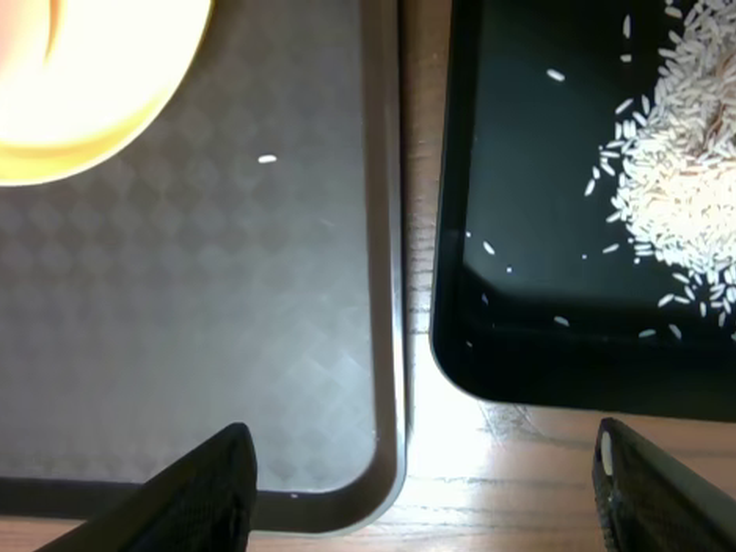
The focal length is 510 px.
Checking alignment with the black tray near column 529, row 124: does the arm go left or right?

That's right.

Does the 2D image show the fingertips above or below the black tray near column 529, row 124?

The fingertips appear below the black tray near column 529, row 124 in the 2D image.

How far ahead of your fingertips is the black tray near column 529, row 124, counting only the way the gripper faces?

Looks like 11.8 cm.

